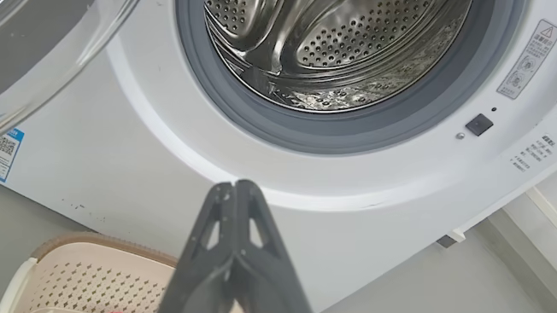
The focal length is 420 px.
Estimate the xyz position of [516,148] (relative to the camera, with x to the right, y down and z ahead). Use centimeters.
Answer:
(27.0, -0.9, 50.1)

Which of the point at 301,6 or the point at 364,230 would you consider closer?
the point at 364,230

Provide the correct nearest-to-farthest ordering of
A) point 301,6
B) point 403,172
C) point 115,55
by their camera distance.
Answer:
point 115,55 → point 403,172 → point 301,6

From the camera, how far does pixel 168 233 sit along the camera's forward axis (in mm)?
608

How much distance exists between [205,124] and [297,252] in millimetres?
241

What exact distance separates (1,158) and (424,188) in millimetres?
560

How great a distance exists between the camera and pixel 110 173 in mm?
546

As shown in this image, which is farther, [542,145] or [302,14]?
[302,14]

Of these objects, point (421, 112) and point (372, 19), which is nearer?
point (421, 112)

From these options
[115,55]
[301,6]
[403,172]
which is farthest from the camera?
[301,6]

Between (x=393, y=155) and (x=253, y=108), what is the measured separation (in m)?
0.183

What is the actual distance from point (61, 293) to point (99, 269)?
6.0cm

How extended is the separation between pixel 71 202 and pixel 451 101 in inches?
20.29

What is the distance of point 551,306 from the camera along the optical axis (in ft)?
5.342

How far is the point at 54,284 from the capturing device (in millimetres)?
495

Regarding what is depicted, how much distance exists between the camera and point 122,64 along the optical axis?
0.467 metres

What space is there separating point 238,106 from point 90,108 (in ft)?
0.577

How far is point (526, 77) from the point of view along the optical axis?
1.538 ft

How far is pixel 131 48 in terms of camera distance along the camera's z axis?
46.3cm

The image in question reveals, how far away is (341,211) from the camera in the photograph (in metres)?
0.569

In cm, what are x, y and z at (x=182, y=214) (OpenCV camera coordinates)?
(-13.6, 8.2, 58.2)

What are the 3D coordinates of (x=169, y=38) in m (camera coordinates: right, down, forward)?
(-0.120, -0.129, 0.457)

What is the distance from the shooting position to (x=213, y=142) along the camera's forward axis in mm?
529
